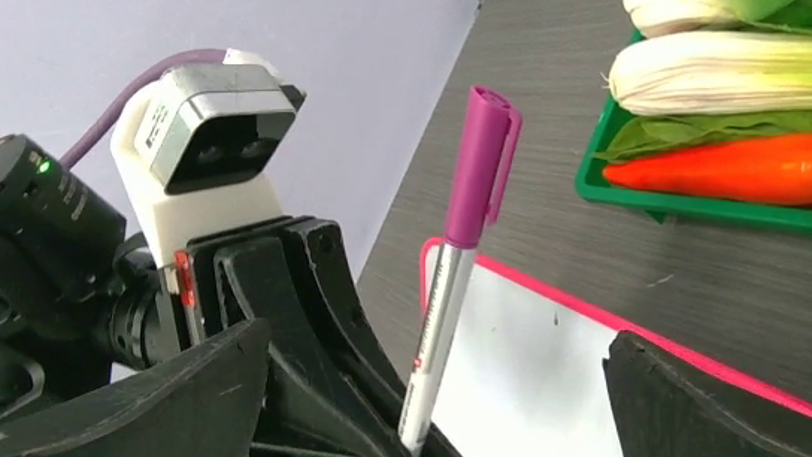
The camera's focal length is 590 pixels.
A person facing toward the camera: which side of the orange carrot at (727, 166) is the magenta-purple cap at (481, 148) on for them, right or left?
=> right
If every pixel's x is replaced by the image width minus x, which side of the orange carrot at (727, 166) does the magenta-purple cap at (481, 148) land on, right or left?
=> right
